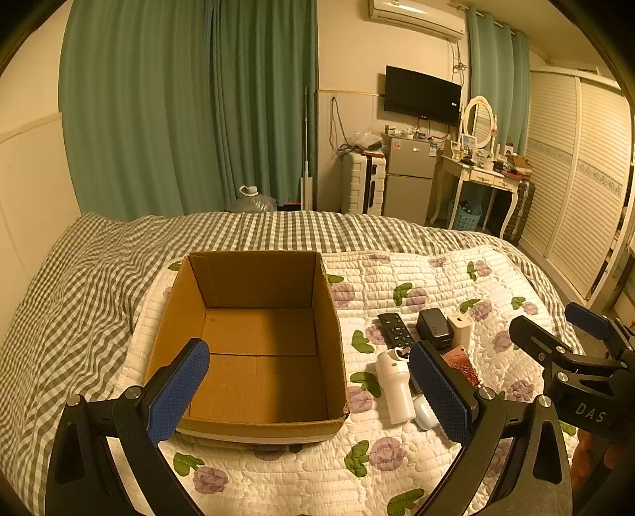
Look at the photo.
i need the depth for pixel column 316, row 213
It's roughly 59.4 cm from the lens.
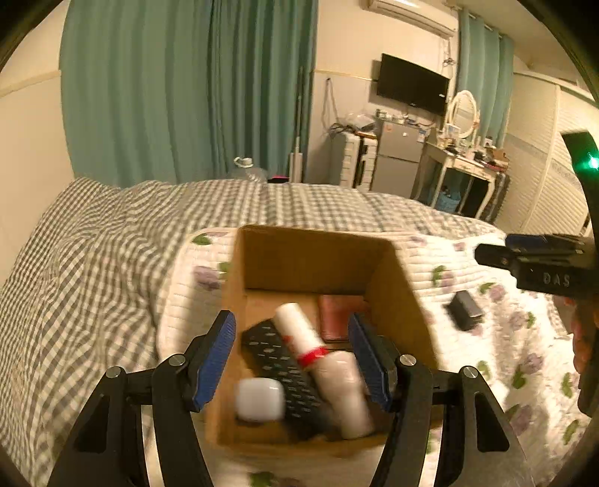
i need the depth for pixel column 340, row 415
It's roughly 18.8 cm from the lens.
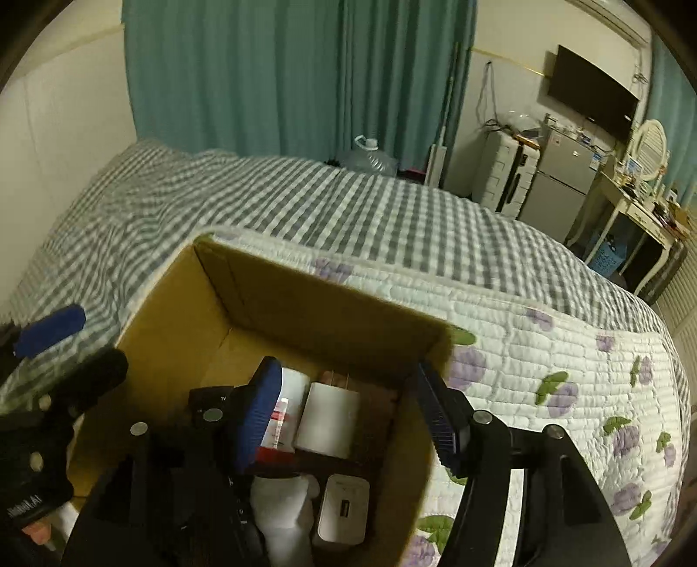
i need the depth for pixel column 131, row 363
It's roughly 12.8 cm from the lens.
